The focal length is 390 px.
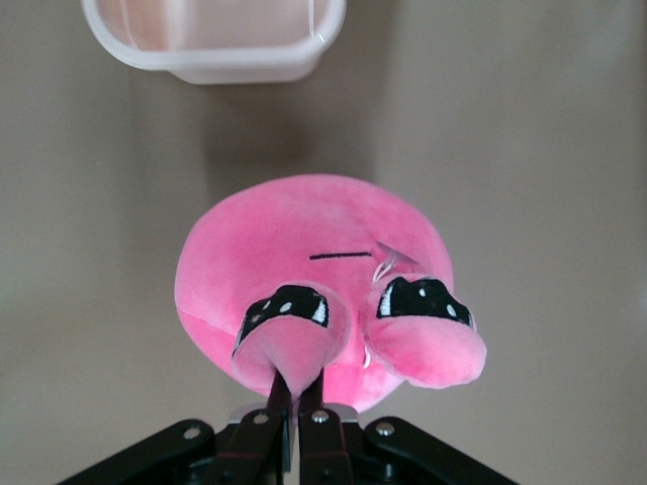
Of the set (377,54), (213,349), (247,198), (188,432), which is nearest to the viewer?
(188,432)

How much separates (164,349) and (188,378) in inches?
1.98

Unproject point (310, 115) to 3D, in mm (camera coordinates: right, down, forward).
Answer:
(-19, -158, 481)

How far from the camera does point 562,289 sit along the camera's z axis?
0.502 metres

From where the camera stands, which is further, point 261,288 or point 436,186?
point 436,186

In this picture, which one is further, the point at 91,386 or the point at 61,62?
the point at 91,386

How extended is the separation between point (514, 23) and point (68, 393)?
74.1 centimetres

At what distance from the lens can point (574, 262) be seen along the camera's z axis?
49.9 centimetres

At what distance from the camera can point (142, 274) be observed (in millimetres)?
501

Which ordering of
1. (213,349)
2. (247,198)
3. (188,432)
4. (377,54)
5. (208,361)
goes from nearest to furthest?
(188,432) → (213,349) → (247,198) → (377,54) → (208,361)

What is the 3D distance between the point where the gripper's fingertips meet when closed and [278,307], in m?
0.034

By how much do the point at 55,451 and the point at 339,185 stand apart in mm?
564

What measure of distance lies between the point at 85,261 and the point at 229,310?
0.381 metres

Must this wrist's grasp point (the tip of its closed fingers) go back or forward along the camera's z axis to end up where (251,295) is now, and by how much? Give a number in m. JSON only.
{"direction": "forward", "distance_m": 0.055}

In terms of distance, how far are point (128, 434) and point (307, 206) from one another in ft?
1.551

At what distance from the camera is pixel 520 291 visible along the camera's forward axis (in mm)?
503

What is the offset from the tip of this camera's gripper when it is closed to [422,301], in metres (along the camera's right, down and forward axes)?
(0.054, -0.034, 0.011)

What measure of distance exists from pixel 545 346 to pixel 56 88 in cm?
70.3

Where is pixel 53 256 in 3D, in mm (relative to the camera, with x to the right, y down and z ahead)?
(-351, 16, 499)

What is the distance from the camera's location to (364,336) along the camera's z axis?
180 millimetres

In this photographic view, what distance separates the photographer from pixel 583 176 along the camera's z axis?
0.488 metres

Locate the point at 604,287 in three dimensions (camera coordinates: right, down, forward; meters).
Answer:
(0.360, 0.056, 0.502)

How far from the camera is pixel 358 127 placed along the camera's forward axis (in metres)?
0.482

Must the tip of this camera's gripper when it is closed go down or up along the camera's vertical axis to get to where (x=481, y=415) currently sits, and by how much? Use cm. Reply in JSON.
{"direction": "down", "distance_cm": 17.0}

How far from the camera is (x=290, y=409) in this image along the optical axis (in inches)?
5.19

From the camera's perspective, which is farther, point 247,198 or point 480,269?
point 480,269

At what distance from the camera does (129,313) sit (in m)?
0.507
